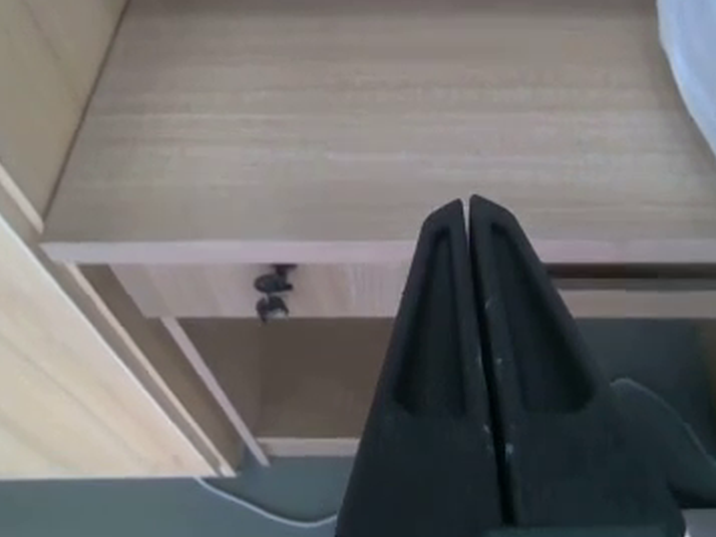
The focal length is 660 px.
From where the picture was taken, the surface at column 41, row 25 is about 499 mm away.
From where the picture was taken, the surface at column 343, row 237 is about 479 mm away.
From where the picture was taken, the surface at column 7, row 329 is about 623 mm away.
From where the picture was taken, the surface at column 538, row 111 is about 542 mm away.
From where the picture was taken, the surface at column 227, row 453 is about 1009 mm away.
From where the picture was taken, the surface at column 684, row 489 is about 1042 mm away.
